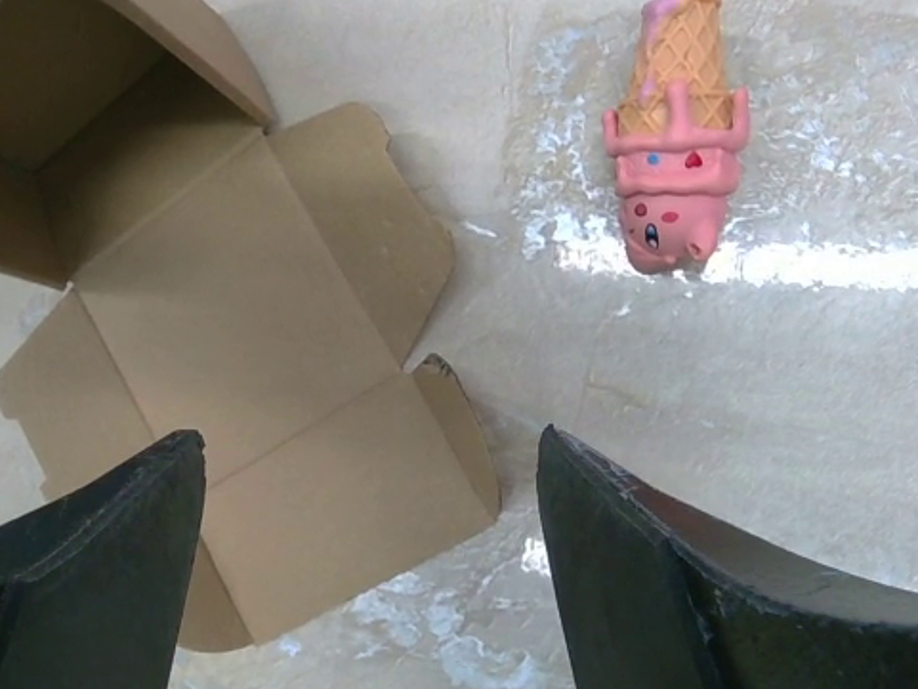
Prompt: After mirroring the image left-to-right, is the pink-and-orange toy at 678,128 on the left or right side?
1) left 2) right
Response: 1

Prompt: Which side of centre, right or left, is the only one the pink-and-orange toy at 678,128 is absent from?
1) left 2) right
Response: 1

